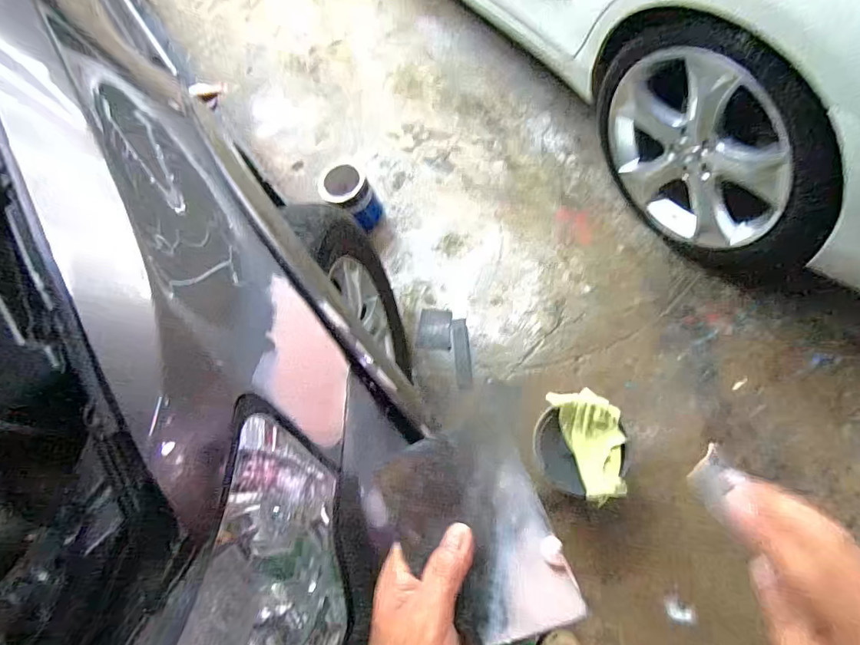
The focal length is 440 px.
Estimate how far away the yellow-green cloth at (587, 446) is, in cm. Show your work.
Edge pixels: (578, 391), (620, 497)
Physical span ≈ 27.8 cm
Span in pixels = √((620 − 578)² + (497 − 391)²) = 114 px
Depth = focal length × physical span / span in pixels = 440 × 27.8 / 114 = 107.3 cm
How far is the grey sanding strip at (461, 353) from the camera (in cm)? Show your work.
Edge pixels: (457, 318), (466, 389)
Physical span ≈ 22.8 cm
Span in pixels = √((466 − 457)² + (389 − 318)²) = 72 px
Depth = focal length × physical span / span in pixels = 440 × 22.8 / 72 = 139.3 cm
